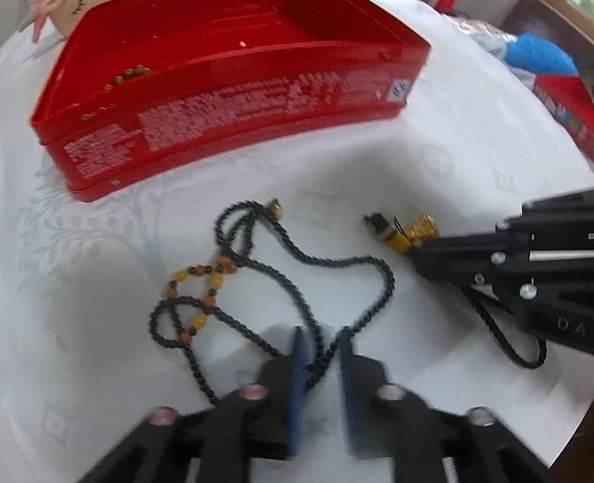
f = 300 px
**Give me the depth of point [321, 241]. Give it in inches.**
Its depth is about 6.1 inches.

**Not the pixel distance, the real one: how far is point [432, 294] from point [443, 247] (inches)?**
I get 1.1 inches.

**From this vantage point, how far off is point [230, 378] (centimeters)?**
Maybe 12.0 centimeters.

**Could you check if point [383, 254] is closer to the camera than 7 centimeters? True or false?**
False

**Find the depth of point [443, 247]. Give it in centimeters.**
It's about 13.8 centimeters away.

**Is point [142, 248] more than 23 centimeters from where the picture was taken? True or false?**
False

